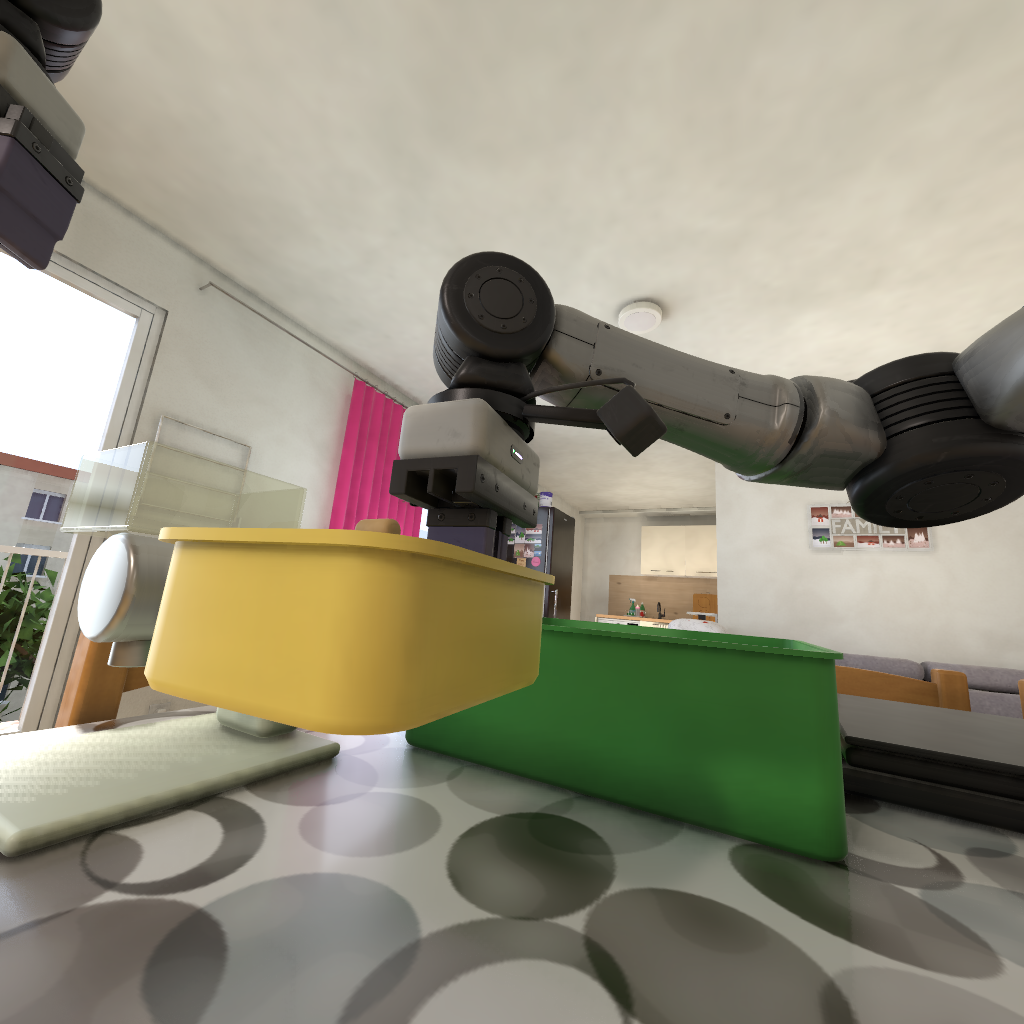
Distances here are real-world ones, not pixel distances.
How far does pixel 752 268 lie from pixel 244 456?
2712 millimetres

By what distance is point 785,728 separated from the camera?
0.303 m

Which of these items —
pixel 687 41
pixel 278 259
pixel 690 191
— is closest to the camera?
pixel 687 41

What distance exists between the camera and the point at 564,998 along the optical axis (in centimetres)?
16.8

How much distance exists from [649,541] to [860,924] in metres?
6.556

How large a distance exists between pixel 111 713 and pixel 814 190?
94.62 inches

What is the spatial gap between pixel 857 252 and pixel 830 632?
9.252ft

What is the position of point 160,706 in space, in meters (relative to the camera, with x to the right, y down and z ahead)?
(-1.612, 0.892, 2.035)

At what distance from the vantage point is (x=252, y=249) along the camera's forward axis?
7.089 ft

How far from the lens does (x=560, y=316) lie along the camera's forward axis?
28.1cm

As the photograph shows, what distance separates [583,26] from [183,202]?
1763mm

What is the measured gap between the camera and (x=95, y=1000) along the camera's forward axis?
0.153 meters

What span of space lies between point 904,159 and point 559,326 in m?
2.105

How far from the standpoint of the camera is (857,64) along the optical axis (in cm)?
127.4

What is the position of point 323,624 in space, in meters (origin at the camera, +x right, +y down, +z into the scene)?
(-0.052, 0.031, 0.122)

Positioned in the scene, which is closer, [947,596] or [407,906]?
[407,906]

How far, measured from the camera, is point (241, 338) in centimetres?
242.2

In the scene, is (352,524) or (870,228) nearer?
(870,228)

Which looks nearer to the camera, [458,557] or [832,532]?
[458,557]

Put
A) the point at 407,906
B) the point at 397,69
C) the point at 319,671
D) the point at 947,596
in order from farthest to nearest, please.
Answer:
1. the point at 947,596
2. the point at 397,69
3. the point at 407,906
4. the point at 319,671

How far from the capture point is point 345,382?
304.5 cm

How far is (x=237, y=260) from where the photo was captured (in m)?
2.242

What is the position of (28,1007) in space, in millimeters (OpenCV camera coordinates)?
(-162, 166, 148)
